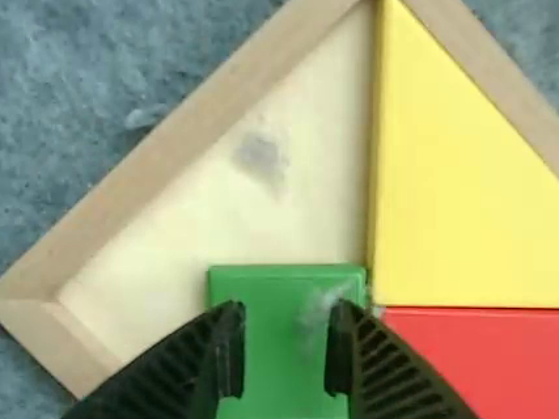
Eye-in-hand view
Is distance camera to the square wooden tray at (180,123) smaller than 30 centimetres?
Yes

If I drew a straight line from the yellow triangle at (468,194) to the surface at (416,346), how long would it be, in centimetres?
3.6 centimetres

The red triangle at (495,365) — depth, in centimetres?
13.3 centimetres

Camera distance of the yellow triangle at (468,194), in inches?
5.1 inches

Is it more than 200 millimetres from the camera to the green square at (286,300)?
No

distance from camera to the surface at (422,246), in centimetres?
13.0 centimetres

